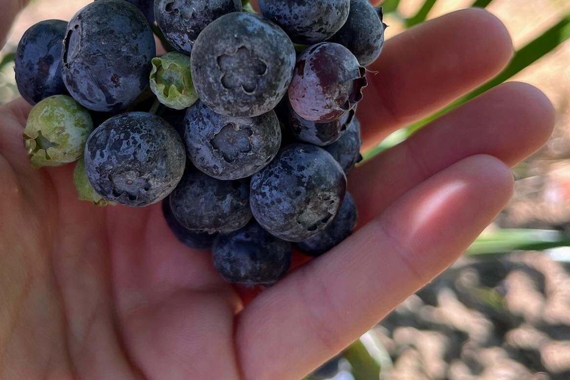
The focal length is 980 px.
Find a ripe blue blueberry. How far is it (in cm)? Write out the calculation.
Location: (107, 56)
Edges: (101, 110), (115, 1)
Size in the image = sqrt((115 - 101)^2 + (110 - 1)^2) = 110 px
Real size ≈ 1.8 cm
Distance from the camera = focal length * real size / size in the image = 980 * 1.8 / 110 = 16.0 cm
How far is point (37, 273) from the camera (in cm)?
18.7
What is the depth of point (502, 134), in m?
0.198
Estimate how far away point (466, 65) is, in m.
0.213
